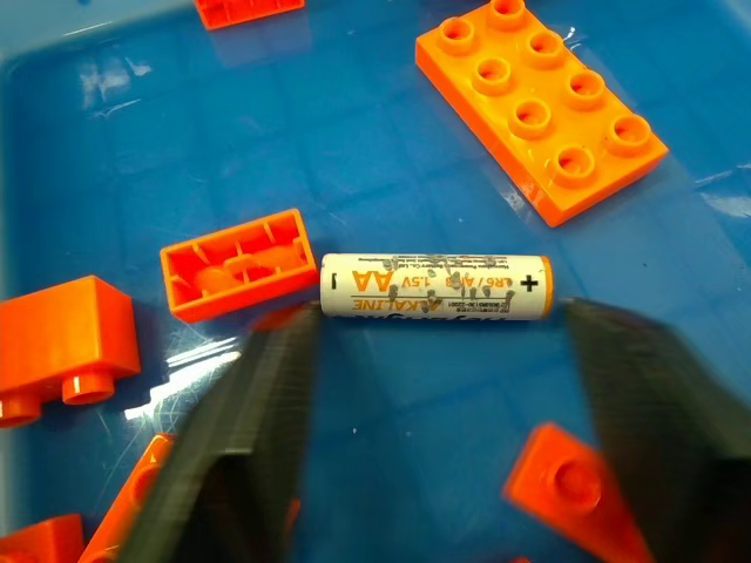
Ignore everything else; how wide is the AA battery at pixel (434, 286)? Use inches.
0.6 in

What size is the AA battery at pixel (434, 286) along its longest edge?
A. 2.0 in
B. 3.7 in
A

